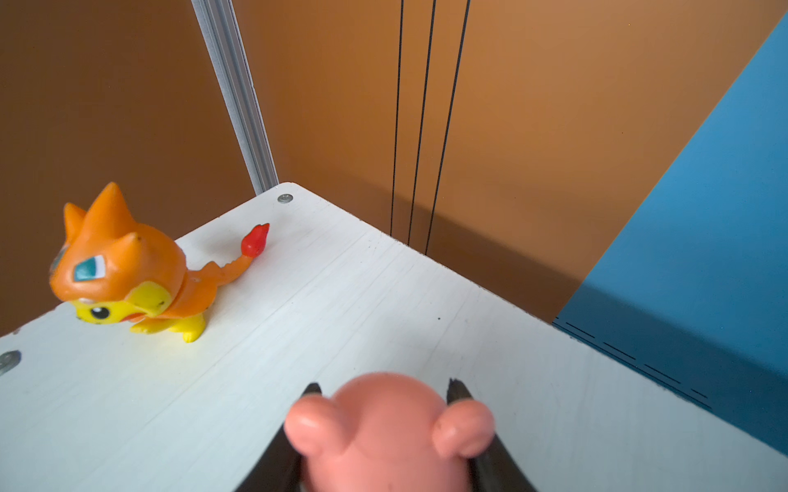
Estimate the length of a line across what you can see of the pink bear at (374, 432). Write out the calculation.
True span ~ 4.8 cm
Opposite edges: (285, 432), (494, 432)
Span in the image = 494 - 285 = 209 px
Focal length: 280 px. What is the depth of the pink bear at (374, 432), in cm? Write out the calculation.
Distance = focal length * true span / span in the image = 280 * 4.8 / 209 = 6.4 cm
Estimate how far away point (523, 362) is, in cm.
13.4
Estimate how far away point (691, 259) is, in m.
0.254
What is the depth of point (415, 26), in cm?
29.2
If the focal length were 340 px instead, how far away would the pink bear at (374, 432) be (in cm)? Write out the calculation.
Distance = focal length * true span / span in the image = 340 * 4.8 / 209 = 7.8 cm
